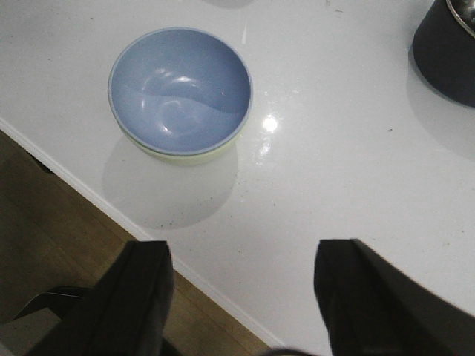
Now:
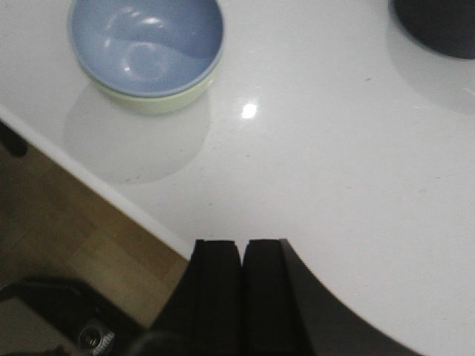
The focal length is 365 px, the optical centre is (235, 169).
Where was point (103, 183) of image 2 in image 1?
[138, 229]
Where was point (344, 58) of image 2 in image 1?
[366, 108]
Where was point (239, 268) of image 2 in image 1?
on the gripper
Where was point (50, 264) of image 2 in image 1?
[78, 275]
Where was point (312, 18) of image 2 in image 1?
[336, 68]
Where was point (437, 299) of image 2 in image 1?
out of view
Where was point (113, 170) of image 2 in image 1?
[148, 217]
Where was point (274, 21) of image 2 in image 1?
[300, 71]
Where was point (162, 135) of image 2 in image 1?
[193, 183]
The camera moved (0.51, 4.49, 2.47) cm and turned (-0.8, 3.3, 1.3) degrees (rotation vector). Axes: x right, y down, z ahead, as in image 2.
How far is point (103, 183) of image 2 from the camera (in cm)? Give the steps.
Match in image 1: (138, 229)
Lens distortion: small
Corrected for the turn = (138, 229) rotated by (0.8, -3.3, -1.3) degrees = (117, 227)
Parallax in y = 227 - 183 = 44 px
Pixels from centre = 227 - 169 = 58 px
Depth = (focal length * move down - pixels from centre * move ahead) / parallax = (365 * 4.49 - 58 * 2.47) / 44 = (1638.85 - 143.26) / 44 = 1495.59 / 44 = 34.0 cm
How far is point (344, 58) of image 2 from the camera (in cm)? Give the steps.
Match in image 1: (366, 108)
Lens distortion: small
Corrected for the turn = (366, 108) rotated by (0.8, -3.3, -1.3) degrees = (342, 101)
Parallax in y = 101 - 58 = 43 px
Pixels from centre = 101 - 169 = -68 px
Depth = (focal length * move down - pixels from centre * move ahead) / parallax = (365 * 4.49 - (-68) * 2.47) / 43 = (1638.85 - (-167.96)) / 43 = 1806.81 / 43 = 42.0 cm
